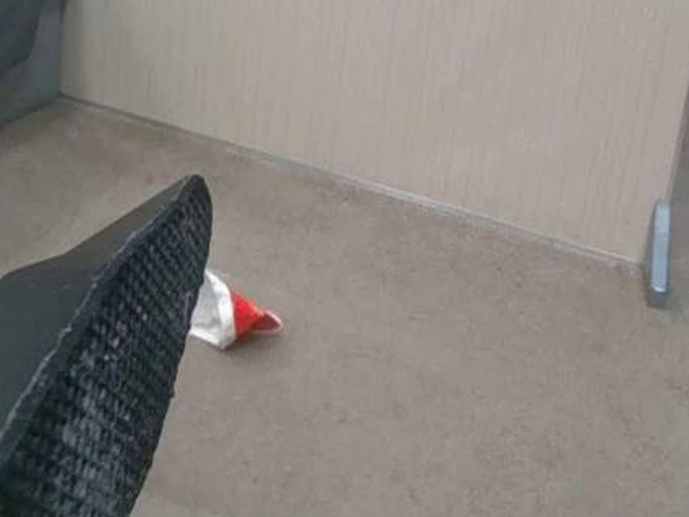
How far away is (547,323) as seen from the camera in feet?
4.211

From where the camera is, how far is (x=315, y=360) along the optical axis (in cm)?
109.0

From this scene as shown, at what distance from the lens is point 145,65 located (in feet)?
5.555

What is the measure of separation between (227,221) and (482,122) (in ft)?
1.640

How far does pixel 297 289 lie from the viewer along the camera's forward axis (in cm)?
123.1

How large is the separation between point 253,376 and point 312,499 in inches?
7.78

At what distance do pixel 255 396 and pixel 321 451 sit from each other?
11.3 cm

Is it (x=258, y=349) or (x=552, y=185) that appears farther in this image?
(x=552, y=185)

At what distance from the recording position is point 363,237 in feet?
4.649

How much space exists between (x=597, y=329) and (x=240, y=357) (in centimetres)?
60.0

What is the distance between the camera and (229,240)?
1.315 m

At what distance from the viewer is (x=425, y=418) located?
1.030 meters

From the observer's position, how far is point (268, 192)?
1496mm

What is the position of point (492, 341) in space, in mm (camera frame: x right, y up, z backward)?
(227, -97, -1205)

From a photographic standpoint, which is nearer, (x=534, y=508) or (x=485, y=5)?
(x=534, y=508)

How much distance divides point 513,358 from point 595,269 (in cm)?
38.6

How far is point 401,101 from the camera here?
5.064 ft

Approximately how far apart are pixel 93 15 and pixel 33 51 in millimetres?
124

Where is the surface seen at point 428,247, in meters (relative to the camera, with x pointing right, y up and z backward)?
(0.154, 0.014, -1.427)

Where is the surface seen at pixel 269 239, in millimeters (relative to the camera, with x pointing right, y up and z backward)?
(-120, 25, -1354)
